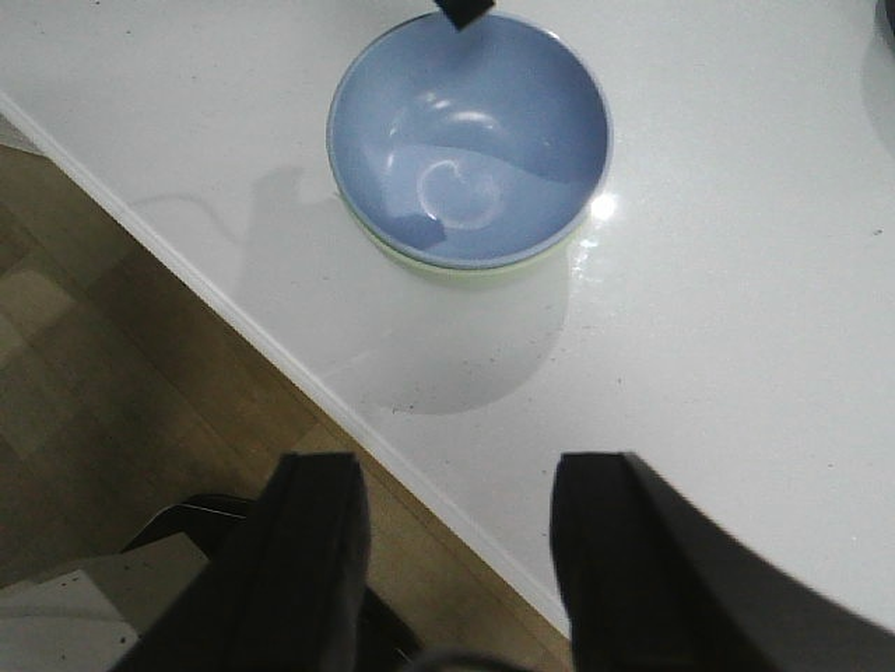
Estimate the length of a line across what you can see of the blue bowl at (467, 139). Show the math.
Physical span ≈ 13.3 cm
Opposite edges: (327, 140), (607, 140)
Span in the image = 607 - 327 = 280 px
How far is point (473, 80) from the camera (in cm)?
37.0
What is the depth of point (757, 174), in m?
0.397
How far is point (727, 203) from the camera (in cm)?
39.0
